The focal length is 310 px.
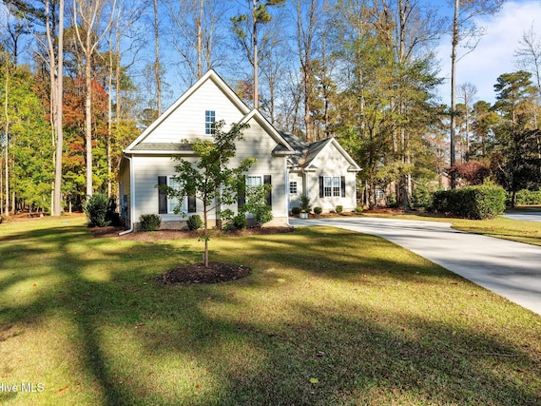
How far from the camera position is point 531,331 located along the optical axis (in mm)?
3794

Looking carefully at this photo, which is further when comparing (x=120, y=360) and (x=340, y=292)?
(x=340, y=292)

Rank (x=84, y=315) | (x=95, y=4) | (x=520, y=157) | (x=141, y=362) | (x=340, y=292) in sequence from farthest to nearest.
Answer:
(x=520, y=157) → (x=95, y=4) → (x=340, y=292) → (x=84, y=315) → (x=141, y=362)

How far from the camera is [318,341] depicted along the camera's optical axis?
142 inches

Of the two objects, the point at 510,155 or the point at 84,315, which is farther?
the point at 510,155

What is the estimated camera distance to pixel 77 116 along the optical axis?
2805 cm

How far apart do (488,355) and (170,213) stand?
12161 mm

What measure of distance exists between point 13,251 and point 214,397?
414 inches

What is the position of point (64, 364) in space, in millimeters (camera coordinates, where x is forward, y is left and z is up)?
(3175, 2126, -1664)

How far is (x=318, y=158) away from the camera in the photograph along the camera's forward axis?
23.5m

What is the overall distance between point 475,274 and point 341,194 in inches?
703

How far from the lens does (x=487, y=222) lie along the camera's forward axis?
612 inches

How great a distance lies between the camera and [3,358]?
3.30 m

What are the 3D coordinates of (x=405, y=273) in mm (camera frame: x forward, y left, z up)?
(6661, -2817, -1471)

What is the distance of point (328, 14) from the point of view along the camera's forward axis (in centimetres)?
2672

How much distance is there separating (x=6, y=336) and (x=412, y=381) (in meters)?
4.69

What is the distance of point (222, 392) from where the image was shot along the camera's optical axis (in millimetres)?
2690

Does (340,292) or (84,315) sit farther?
(340,292)

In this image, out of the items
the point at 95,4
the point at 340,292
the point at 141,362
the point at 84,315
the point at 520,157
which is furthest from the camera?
the point at 520,157

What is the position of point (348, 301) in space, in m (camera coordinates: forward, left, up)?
(4.93, -1.21, -1.54)

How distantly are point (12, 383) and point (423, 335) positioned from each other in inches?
169

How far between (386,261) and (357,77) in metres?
18.9

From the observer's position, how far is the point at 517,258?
25.2 feet
